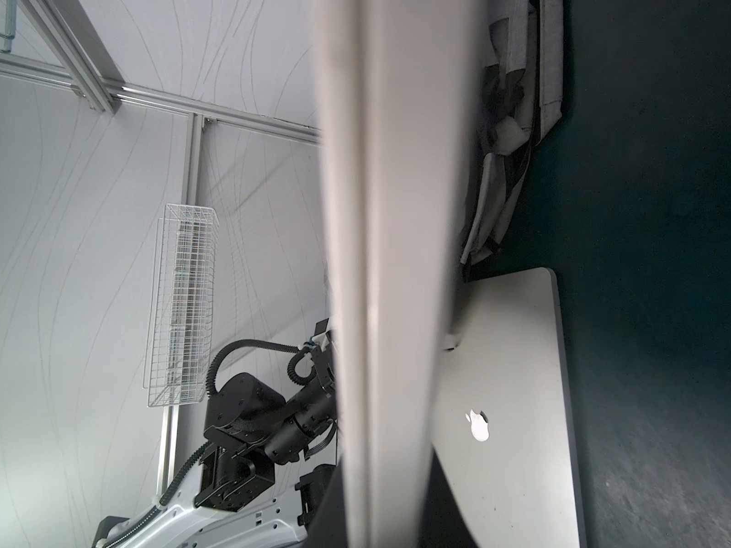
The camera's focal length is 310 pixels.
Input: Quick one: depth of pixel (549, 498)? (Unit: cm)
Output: 26.0
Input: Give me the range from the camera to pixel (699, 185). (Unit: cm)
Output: 18.7
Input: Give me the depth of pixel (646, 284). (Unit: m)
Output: 0.209
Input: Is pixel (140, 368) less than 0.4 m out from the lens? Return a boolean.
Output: false
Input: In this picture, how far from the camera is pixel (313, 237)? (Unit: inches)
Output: 35.3
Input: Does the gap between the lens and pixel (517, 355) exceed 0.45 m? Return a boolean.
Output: false
